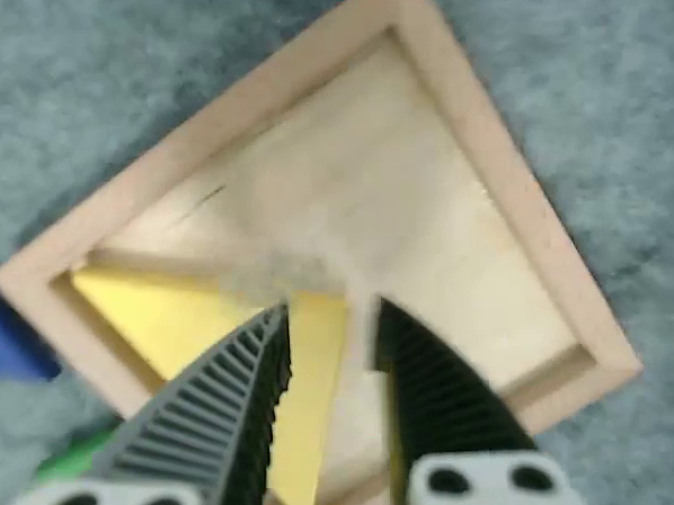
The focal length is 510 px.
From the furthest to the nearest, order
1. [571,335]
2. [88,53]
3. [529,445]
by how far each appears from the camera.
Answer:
[571,335] > [88,53] > [529,445]

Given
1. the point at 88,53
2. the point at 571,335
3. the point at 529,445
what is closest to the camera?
the point at 529,445

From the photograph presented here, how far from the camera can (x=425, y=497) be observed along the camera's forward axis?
7.0cm

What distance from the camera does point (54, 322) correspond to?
0.460 feet

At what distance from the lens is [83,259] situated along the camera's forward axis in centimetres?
14.3

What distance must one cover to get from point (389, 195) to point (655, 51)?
7.7cm

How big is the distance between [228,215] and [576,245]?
10.1cm

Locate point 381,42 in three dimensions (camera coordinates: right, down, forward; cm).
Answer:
(1.1, -5.1, 12.5)

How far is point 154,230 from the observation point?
5.66 inches

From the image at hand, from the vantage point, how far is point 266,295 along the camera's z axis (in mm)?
150

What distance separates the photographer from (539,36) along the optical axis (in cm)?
13.1

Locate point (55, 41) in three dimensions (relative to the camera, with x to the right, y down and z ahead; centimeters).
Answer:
(-6.9, -5.2, 12.6)

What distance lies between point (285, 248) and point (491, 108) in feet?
0.22

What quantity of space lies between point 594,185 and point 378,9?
77 millimetres

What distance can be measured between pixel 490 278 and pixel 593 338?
0.03 meters

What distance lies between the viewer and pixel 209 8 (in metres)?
0.13

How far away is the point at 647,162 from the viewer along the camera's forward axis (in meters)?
0.14

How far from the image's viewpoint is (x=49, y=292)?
0.14 metres

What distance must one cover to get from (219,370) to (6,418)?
9.6 centimetres

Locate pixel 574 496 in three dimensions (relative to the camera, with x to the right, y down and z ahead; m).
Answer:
(0.032, 0.033, 0.071)

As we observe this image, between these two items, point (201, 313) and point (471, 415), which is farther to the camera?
point (201, 313)

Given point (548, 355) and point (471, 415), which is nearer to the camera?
point (471, 415)
